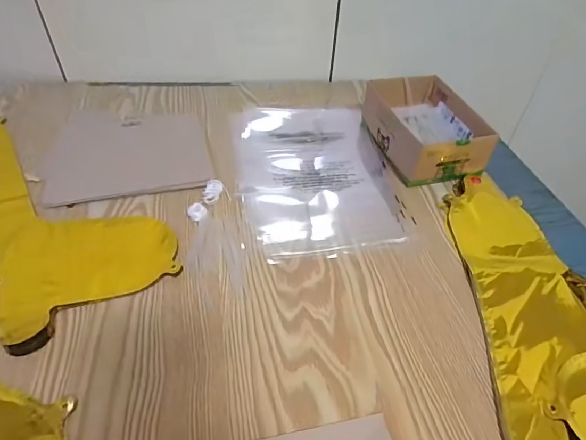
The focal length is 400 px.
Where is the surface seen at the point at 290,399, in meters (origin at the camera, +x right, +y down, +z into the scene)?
(-0.002, 0.154, 0.348)

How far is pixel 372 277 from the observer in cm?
44.6

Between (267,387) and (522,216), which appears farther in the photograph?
(522,216)

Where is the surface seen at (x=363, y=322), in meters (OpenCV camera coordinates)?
(0.071, 0.103, 0.405)

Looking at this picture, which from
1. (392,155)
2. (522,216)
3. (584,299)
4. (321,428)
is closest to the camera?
(321,428)

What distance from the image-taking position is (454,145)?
521 mm

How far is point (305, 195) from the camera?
54.1cm

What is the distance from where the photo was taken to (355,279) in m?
0.444

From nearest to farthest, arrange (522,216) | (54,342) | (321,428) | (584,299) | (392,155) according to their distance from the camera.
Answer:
(321,428)
(54,342)
(584,299)
(522,216)
(392,155)

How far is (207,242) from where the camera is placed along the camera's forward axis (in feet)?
1.540

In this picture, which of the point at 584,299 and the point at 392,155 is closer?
the point at 584,299

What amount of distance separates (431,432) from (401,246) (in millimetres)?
209

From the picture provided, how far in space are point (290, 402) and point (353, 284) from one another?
0.144 m

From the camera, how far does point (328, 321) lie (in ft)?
1.323

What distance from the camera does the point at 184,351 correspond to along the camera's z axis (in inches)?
14.87

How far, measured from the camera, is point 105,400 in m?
0.345

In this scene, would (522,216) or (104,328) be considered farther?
(522,216)

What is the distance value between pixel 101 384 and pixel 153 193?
9.79 inches

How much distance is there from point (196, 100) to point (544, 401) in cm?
64.2

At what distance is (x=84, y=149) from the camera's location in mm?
580

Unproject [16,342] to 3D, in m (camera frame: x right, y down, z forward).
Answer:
(-0.239, 0.106, 0.365)

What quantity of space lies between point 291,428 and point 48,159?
47.2 cm

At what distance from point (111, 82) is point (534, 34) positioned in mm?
867
